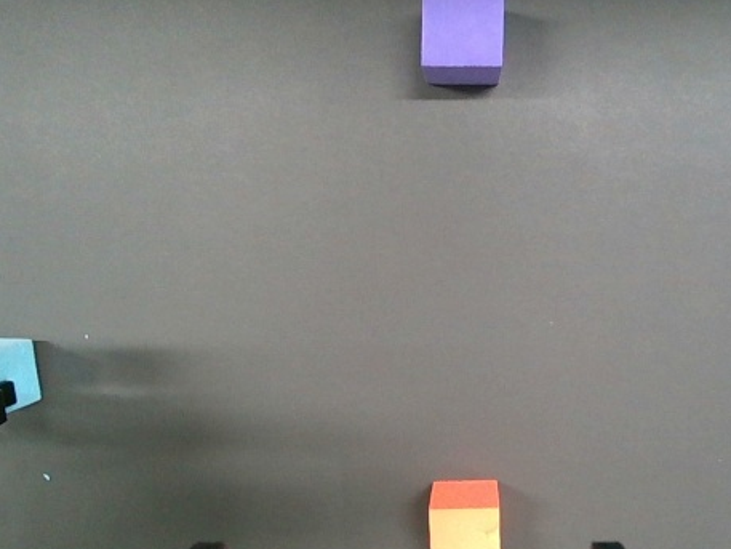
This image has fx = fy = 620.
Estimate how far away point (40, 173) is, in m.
0.548
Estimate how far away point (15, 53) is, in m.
0.530
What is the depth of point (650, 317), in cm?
54.2
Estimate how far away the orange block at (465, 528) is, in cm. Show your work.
Real size ≈ 6.0 cm
Edge pixels: (429, 528), (499, 528)
Size in the image = 499 − 429 = 70 px
Distance = focal length × real size / size in the image = 620 × 6.0 / 70 = 53.1 cm
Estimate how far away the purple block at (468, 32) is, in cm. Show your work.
Real size ≈ 5.9 cm
Edge pixels: (423, 31), (503, 33)
Size in the image = √((503 − 423)² + (33 − 31)²) = 80 px
Distance = focal length × real size / size in the image = 620 × 5.9 / 80 = 45.7 cm
